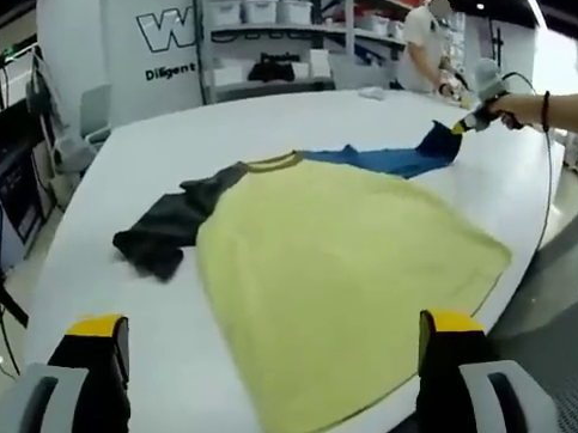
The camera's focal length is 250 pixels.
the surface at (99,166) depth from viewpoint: 21 inches
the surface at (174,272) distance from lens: 10 inches
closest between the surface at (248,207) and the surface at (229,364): the surface at (229,364)
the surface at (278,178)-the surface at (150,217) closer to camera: the surface at (150,217)
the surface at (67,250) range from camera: 11 inches
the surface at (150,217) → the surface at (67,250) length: 6 inches
